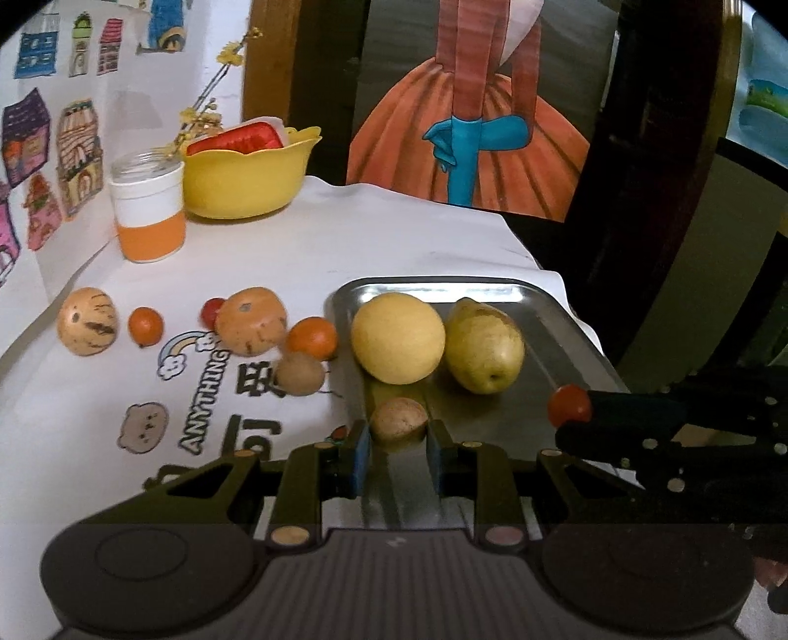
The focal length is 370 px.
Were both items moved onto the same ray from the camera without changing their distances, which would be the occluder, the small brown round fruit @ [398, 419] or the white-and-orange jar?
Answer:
the small brown round fruit
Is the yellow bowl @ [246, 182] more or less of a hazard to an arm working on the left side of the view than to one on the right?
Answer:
more
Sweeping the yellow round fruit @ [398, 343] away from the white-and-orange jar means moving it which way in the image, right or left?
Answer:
right
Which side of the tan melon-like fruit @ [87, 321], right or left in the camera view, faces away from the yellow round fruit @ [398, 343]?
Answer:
left
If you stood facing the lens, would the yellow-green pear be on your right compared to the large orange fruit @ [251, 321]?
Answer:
no
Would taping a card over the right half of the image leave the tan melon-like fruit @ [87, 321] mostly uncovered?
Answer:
yes
